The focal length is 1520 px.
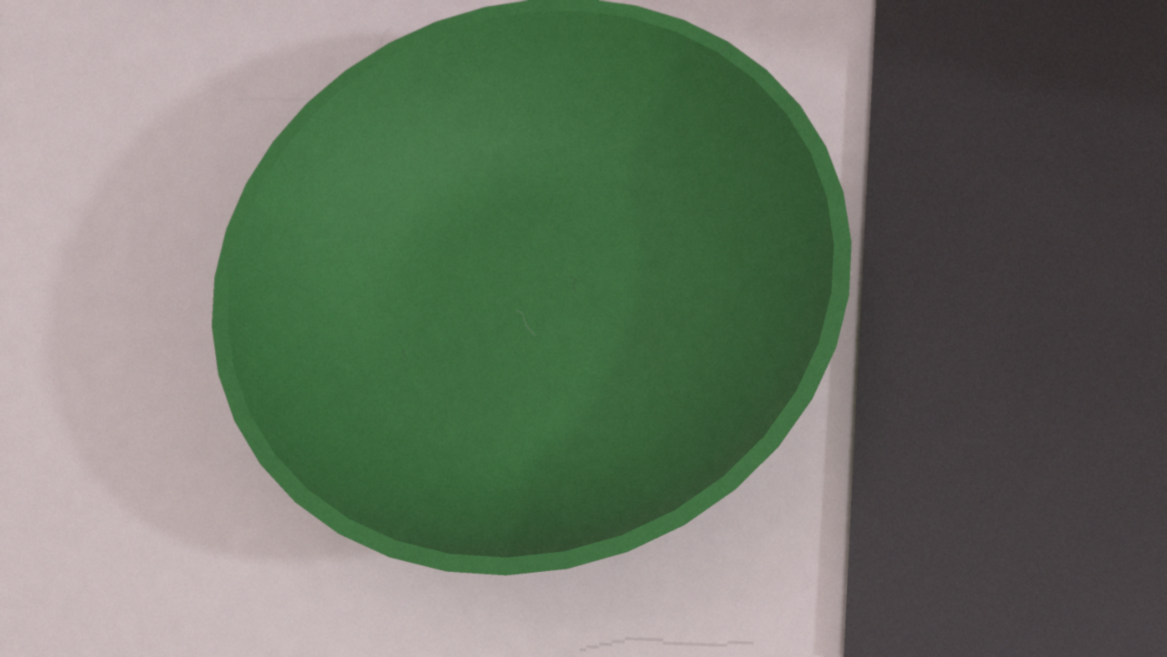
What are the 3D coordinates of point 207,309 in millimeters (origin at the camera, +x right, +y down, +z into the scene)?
(-75, -4, 304)

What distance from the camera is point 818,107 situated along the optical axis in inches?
11.88

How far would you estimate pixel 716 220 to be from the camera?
0.287 m

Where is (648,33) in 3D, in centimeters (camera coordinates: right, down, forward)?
(1.2, -5.6, 28.8)

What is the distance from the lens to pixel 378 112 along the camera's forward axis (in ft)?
0.973

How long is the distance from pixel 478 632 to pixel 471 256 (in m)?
0.073

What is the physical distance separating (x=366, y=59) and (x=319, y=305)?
49mm

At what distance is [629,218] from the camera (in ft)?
0.962

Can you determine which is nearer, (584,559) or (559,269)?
(584,559)

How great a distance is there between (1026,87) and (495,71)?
0.103m

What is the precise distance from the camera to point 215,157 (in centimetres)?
32.1

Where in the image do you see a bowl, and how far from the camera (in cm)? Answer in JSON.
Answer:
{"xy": [531, 286], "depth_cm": 29.0}

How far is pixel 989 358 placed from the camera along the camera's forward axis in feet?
0.885

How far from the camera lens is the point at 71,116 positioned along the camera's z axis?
33.2cm

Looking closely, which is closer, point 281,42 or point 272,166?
point 272,166

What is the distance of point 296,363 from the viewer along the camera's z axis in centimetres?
28.0
